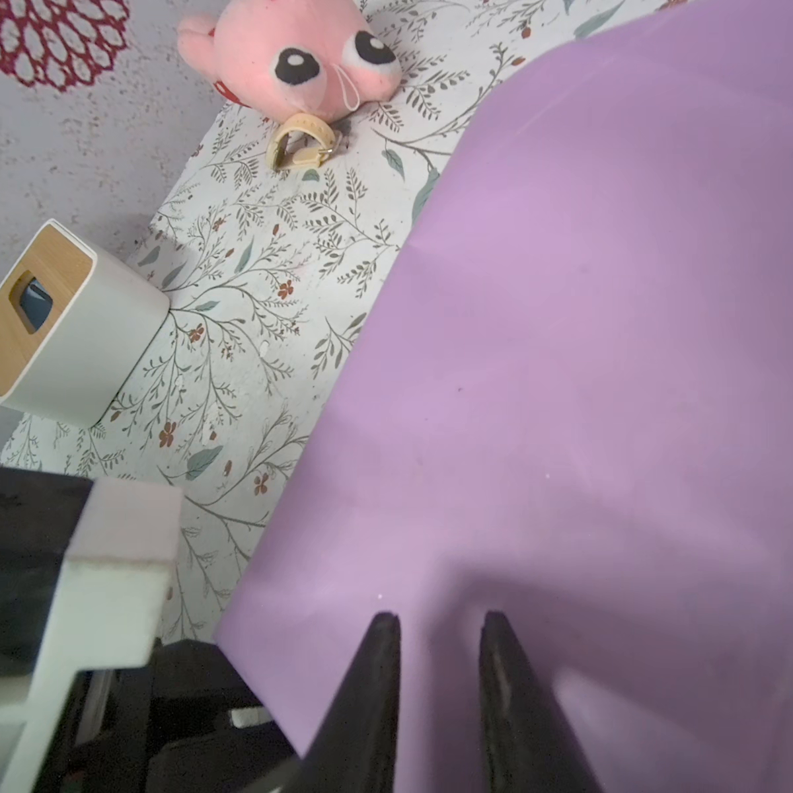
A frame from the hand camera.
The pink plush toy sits twenty-eight centimetres from the camera.
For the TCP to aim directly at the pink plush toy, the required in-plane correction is nine centimetres left and fourteen centimetres up.
